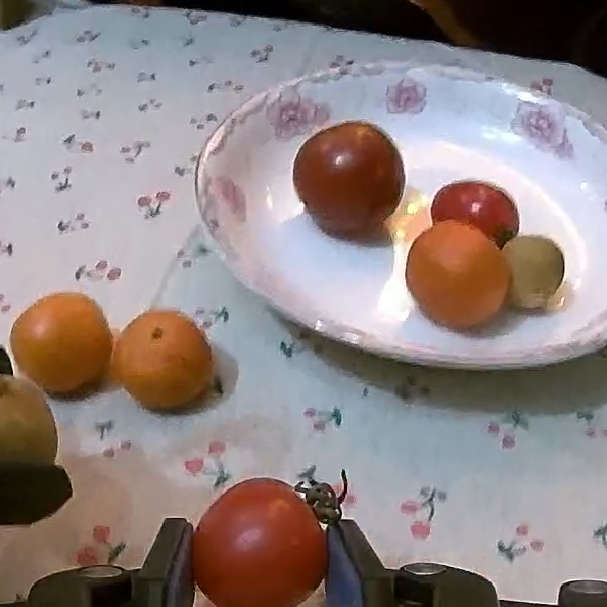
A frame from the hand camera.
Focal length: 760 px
If a waterline drawn on the image rose steadily from its bottom edge, which of the large dark tomato at pixel column 261, row 541 or the small red tomato at pixel column 476, row 204 would it reach last?
the small red tomato
Would a line sliding down from the top of the photo reach the small red tomato at pixel column 476, row 204 before the large dark tomato at pixel column 261, row 541?
yes
Counting pixel columns from the left edge, does the large dark tomato at pixel column 261, row 541 sit in a higher-numbered column than the small red tomato at pixel column 476, row 204?
no
Suppose a radar at the camera lens pinged once. Would the echo off the large dark tomato at pixel column 261, row 541 arrive before the echo off the small red tomato at pixel column 476, row 204?
yes
If this photo were rotated 180 degrees, would the white plate at pixel column 578, row 190 end up right of centre?
no
In 'from the camera, the small red tomato at pixel column 476, row 204 is on the ___ of the large dark tomato at pixel column 261, row 541', which option is incorrect, right or left?
left
